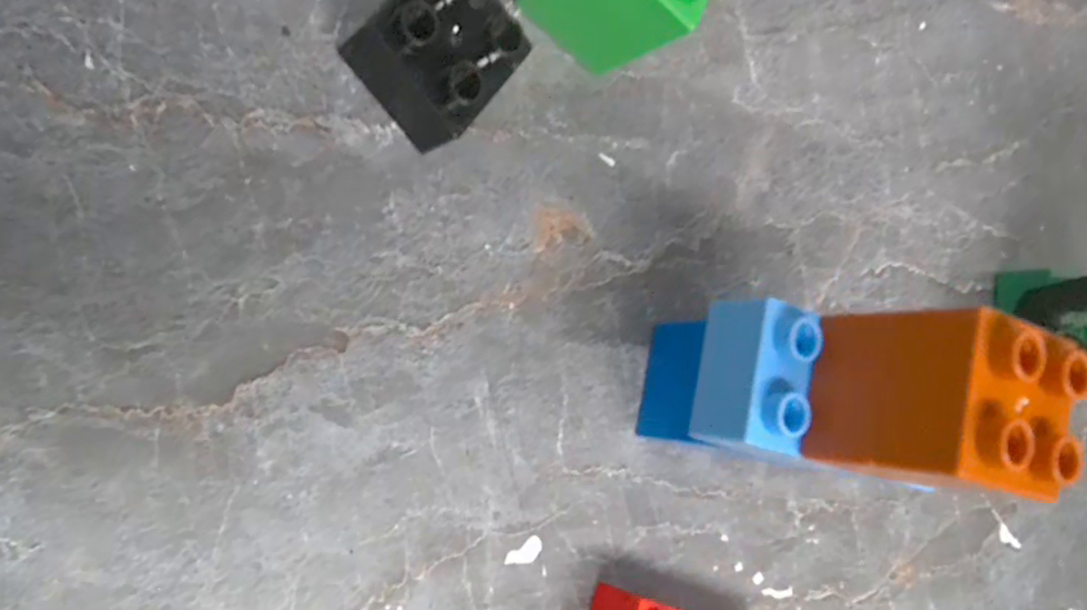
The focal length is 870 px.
The real width of the orange brick @ (x=944, y=394) is roughly 33 mm.
The distance between the lens and the orange brick @ (x=944, y=394) is 169 mm.
